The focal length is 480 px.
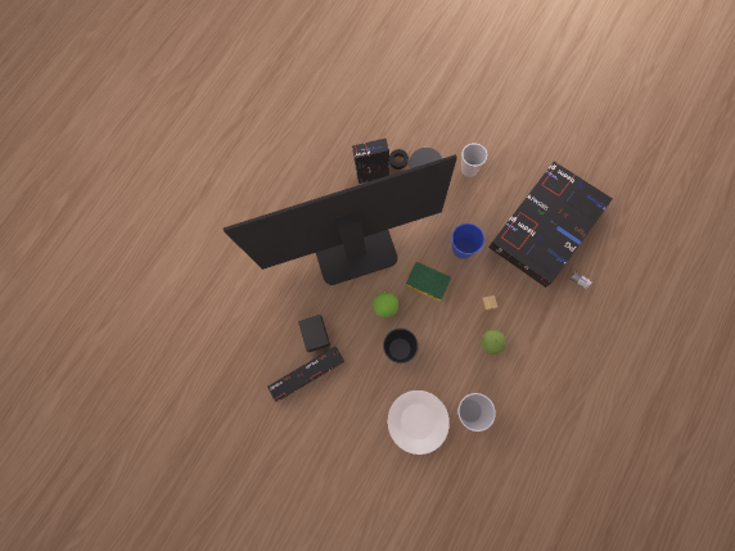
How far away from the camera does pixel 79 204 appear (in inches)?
57.77

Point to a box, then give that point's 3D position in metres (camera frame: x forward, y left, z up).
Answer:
(305,374), at (1.280, 0.164, -0.260)

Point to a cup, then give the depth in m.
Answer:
[467,240], 1.380 m

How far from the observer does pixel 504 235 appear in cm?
132.8

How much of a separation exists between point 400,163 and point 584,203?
1.729 ft

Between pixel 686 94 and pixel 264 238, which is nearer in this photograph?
pixel 264 238

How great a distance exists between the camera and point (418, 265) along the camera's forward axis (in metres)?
1.335

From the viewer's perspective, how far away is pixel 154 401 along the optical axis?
1316mm

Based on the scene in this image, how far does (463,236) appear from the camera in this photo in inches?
53.96

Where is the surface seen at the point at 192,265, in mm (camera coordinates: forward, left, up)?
(1404, 509, 31)

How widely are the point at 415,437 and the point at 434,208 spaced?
0.597 meters

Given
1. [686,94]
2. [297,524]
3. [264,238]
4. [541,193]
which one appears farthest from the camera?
[686,94]

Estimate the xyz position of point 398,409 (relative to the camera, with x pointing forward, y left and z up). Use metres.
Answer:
(1.272, -0.083, -0.348)

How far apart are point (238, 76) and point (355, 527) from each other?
1.370 metres

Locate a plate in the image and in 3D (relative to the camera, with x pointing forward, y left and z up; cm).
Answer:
(418, 421), at (126.9, -13.3, -38.1)

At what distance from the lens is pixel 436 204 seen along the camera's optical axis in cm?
124.8

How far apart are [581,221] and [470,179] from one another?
1.077 feet

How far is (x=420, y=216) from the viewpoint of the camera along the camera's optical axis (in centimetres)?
129.6

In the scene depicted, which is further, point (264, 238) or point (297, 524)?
point (297, 524)

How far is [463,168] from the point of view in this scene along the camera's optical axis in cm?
139.9
